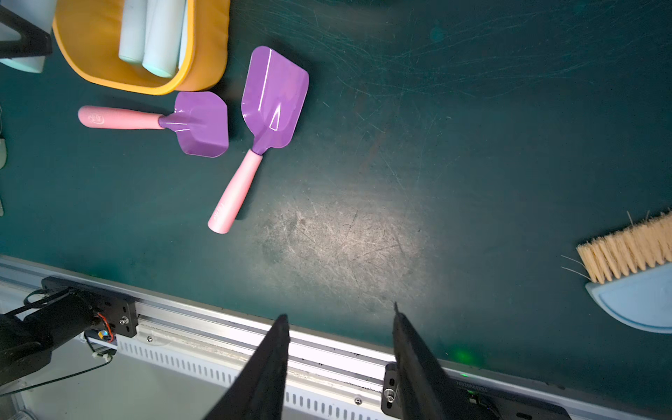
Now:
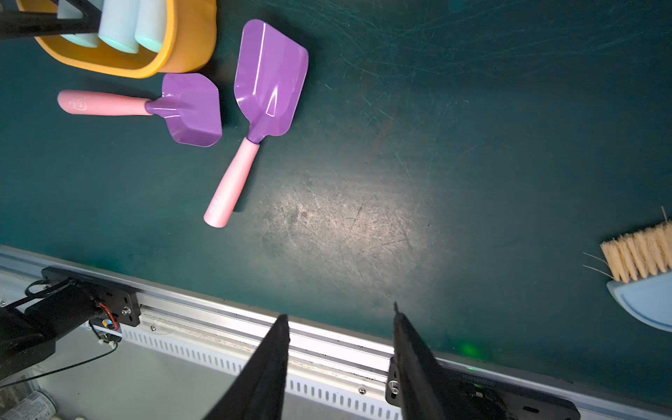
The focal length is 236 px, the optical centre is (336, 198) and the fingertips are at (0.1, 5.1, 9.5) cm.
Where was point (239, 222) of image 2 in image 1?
[241, 229]
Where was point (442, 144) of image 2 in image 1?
[429, 155]
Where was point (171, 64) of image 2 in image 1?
[186, 83]
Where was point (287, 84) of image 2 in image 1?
[289, 102]
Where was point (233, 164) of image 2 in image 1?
[237, 174]
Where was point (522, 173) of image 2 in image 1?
[502, 181]
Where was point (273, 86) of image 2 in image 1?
[277, 104]
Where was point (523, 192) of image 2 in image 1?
[504, 199]
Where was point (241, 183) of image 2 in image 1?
[244, 191]
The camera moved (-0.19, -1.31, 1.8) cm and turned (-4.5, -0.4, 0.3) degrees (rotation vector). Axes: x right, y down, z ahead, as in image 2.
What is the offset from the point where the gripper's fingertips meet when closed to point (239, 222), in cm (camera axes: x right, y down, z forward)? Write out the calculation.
Same point in image 1: (241, 229)
Lens distortion: small
With the camera's turn undone = (241, 229) rotated by (4.5, 0.4, -0.3) degrees = (244, 211)
Disparity in y = 211 − 222 = -11 px
Pixels from centre = 211 − 198 = 13 px
Depth = (focal length × move down − pixels from centre × move ahead) / disparity = (236 × (-1.31) − 13 × 1.8) / (-11) = (-309.16 − 23.4) / (-11) = -332.56 / (-11) = 30.2 cm
Right of the camera ≈ -12.3 cm
Down from the camera ≈ 2.8 cm
From the fingertips = (right, down, depth) − fingertips = (-12.3, 2.8, 30.2) − (0.1, 5.1, 9.5) = (-12.4, -2.3, 20.7) cm
Would the fingertips close on that exact spot? no
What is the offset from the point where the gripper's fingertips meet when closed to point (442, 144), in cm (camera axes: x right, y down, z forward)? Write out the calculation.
Same point in image 1: (429, 155)
Lens distortion: small
With the camera's turn undone = (429, 155) rotated by (4.5, 0.4, -0.3) degrees = (432, 135)
Disparity in x = 432 − 442 = -10 px
Pixels from centre = 432 − 336 = 96 px
Depth = (focal length × move right − pixels from centre × move ahead) / disparity = (236 × (-0.19) − 96 × 1.8) / (-10) = (-44.84 − 172.8) / (-10) = -217.64 / (-10) = 21.8 cm
Right of the camera ≈ 9.8 cm
Down from the camera ≈ -4.7 cm
From the fingertips = (right, down, depth) − fingertips = (9.8, -4.7, 21.8) − (0.1, 5.1, 9.5) = (9.7, -9.8, 12.3) cm
Would the fingertips close on that exact spot? no
